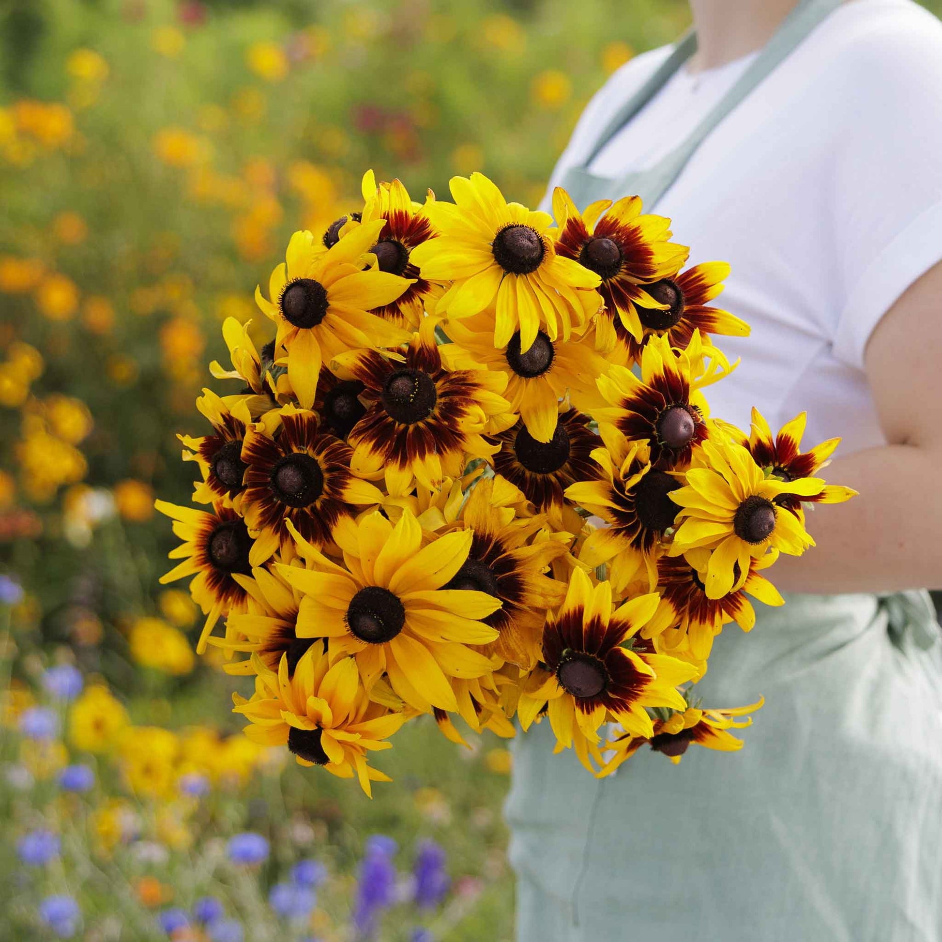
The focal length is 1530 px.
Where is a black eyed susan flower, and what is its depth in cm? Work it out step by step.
Pixel: (397, 607)
Endpoints: (295, 531), (487, 673)
Size in the image = √((487 − 295)² + (673 − 531)²) = 239 px
Actual size ≈ 9.7 cm
Depth = focal length × actual size ÷ size in the image = 1530 × 9.7 ÷ 239 = 62.1 cm
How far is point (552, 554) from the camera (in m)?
0.642
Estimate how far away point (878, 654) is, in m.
0.950
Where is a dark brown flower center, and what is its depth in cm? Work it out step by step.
Pixel: (656, 500)
Endpoints: (656, 471), (657, 531)
Size in the image = √((657 − 656)² + (531 − 471)²) = 60 px
Actual size ≈ 2.5 cm
Depth = focal length × actual size ÷ size in the image = 1530 × 2.5 ÷ 60 = 63.8 cm
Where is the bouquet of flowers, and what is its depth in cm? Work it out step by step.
Pixel: (487, 483)
Endpoints: (172, 554), (802, 417)
Size in the image = √((802 − 172)² + (554 − 417)²) = 645 px
Actual size ≈ 27.2 cm
Depth = focal length × actual size ÷ size in the image = 1530 × 27.2 ÷ 645 = 64.5 cm
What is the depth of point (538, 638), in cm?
64.7
